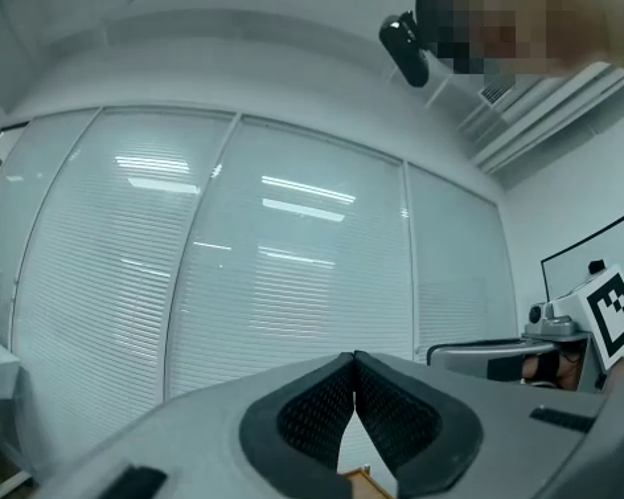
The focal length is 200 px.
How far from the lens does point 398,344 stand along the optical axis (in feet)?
2.721

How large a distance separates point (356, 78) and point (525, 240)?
209.3cm

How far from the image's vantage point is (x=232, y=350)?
28.26 inches

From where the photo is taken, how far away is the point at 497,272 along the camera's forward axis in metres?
1.118

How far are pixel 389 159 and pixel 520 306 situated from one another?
5.249 ft

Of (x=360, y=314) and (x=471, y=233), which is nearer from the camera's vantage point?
(x=360, y=314)

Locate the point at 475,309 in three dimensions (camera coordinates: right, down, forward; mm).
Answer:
(1015, 379, 975)

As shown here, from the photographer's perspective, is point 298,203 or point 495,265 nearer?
point 298,203

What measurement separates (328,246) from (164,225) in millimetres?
736

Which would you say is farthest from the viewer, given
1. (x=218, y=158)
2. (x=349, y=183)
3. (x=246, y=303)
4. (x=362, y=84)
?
(x=362, y=84)

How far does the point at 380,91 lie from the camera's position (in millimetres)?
1421

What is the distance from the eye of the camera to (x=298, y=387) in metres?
0.072

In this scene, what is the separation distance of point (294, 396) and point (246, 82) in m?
1.669

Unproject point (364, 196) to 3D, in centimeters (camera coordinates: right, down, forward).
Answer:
(28.1, -29.4, 105.2)

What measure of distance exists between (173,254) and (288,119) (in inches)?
37.16

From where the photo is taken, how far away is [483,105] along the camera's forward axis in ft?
3.978

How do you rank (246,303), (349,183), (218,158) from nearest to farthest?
(246,303)
(218,158)
(349,183)

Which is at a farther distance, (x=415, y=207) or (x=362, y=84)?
(x=362, y=84)

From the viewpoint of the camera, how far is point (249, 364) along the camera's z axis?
712 mm

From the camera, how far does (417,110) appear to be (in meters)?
1.471

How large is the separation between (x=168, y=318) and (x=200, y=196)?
524 millimetres

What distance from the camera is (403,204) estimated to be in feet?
3.591

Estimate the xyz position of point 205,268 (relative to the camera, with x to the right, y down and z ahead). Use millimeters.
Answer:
(-436, 73, 791)
